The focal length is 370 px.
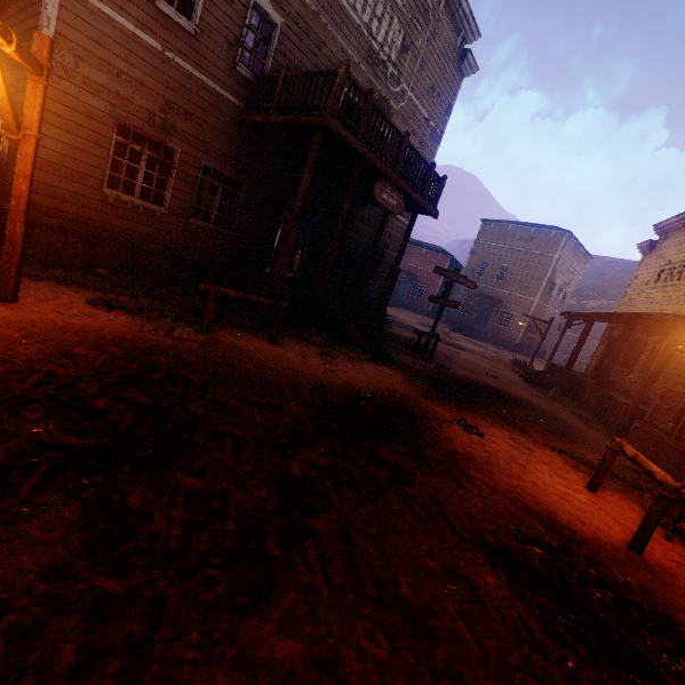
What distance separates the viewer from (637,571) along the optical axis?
12.6 feet

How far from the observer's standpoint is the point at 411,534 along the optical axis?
10.3 ft

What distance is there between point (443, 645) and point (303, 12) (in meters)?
13.2

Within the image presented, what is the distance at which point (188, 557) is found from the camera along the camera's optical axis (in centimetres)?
219

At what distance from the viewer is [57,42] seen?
6.63m

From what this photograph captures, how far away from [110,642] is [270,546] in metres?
1.01

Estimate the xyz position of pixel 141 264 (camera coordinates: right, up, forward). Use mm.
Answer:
(-5061, 1940, 9164)

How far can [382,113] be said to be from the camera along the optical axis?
905 cm

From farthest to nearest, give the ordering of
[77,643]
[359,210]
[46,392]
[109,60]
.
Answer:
1. [359,210]
2. [109,60]
3. [46,392]
4. [77,643]

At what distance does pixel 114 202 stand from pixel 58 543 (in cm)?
825

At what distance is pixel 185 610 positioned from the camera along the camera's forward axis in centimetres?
189

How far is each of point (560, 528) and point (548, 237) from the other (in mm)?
34424

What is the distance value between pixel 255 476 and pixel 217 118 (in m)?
9.33

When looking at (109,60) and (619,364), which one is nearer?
(109,60)

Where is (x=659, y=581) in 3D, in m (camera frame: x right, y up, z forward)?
(3.26, -2.47, 3.76)

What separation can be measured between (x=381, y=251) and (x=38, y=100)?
13.3m

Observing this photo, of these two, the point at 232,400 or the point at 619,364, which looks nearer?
the point at 232,400

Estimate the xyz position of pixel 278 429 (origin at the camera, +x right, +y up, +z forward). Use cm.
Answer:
(-74, -100, 417)

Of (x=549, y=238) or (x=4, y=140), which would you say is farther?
(x=549, y=238)

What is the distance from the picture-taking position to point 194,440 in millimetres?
3395

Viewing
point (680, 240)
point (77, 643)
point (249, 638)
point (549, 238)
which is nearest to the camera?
point (77, 643)

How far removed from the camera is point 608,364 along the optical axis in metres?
13.6

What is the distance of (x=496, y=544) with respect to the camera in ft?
11.3
